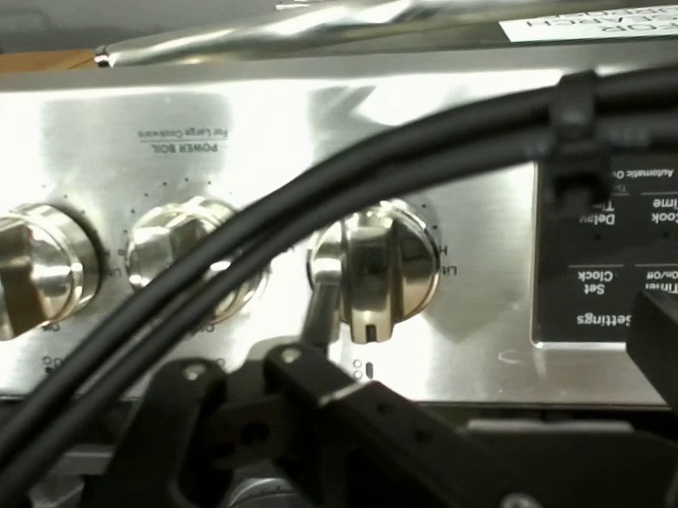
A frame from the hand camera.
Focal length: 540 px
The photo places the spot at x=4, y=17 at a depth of forty-eight inches.
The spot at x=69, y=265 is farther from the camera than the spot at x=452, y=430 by five inches.
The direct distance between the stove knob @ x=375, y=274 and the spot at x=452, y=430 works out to four inches.
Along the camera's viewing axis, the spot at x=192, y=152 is eight inches out.
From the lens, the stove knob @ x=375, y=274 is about seven inches away.
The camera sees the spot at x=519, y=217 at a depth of eight inches.
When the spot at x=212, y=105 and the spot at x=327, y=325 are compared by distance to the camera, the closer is the spot at x=327, y=325.
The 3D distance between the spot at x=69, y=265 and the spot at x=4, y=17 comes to fifty inches.
